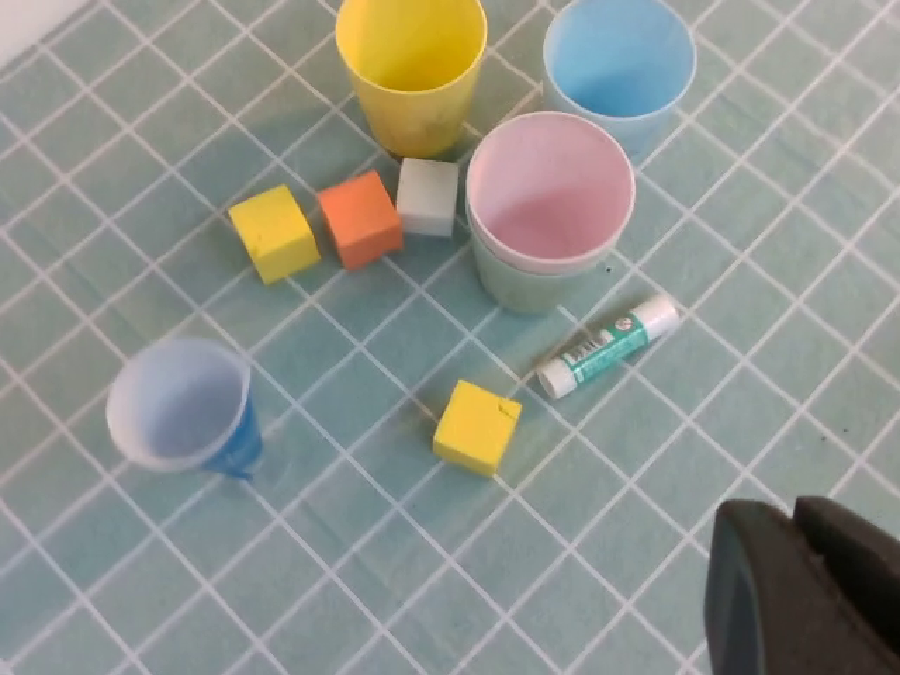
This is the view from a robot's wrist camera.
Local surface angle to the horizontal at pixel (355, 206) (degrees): 1
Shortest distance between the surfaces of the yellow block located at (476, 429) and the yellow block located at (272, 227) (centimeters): 11.2
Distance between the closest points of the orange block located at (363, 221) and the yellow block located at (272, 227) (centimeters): 0.9
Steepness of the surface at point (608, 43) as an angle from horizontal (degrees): 72
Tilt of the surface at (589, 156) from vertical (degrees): 12
